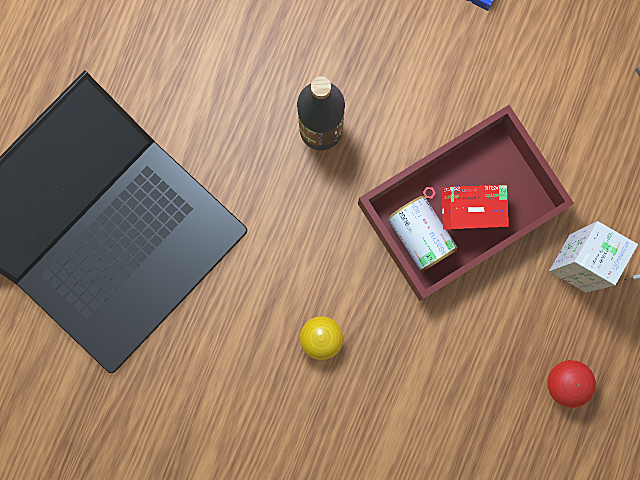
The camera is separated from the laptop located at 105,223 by 6.0 feet.
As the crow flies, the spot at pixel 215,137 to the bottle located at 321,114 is 0.9 feet.
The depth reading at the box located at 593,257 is 5.4 feet.
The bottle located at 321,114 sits 5.4 feet from the camera.
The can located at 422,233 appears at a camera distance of 5.8 feet.
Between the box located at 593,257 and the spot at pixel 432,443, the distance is 1.4 feet.
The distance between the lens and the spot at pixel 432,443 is 5.9 feet.
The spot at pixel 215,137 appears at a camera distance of 6.1 feet.
